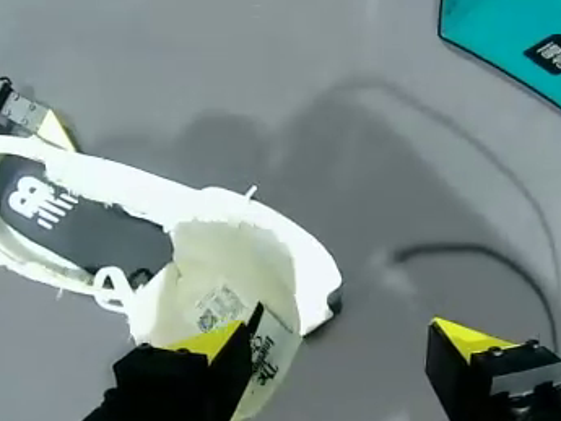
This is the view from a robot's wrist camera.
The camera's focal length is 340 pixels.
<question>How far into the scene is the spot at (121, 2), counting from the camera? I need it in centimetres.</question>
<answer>25.6 cm</answer>
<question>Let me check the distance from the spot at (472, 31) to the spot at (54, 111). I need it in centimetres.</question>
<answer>39.2 cm</answer>
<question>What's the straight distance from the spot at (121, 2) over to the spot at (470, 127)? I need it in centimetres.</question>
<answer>36.0 cm</answer>
